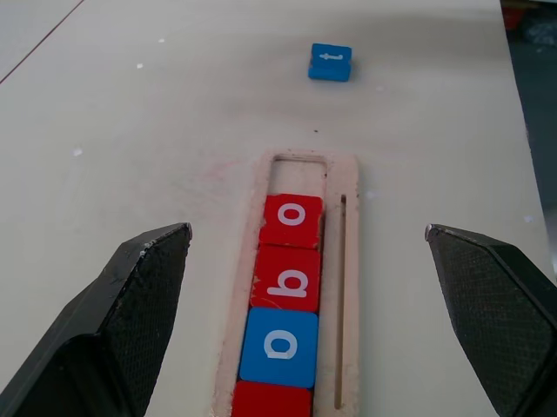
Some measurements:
Pixel column 334, row 140 appears at a camera distance of twenty-two centimetres.
Of the pair pixel column 271, row 271 and pixel column 506, row 329, the one farther out is pixel column 271, row 271.
Seen from the camera, of pixel column 117, row 174 and pixel column 362, row 375 the further one is pixel column 117, row 174.
The z-distance from the camera to pixel column 287, row 133 is twenty-three centimetres.
The estimated depth of pixel column 337, row 135 from the camera is twenty-two centimetres.
